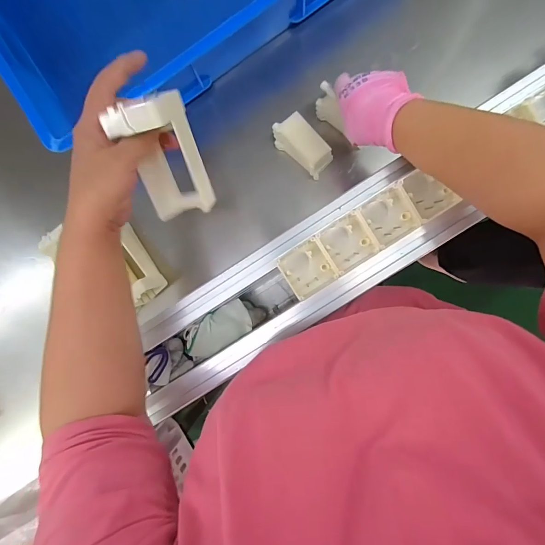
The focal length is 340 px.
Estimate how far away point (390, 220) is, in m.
0.355
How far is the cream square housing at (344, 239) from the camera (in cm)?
36.7
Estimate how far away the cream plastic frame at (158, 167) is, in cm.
30.4
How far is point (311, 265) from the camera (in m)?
0.359
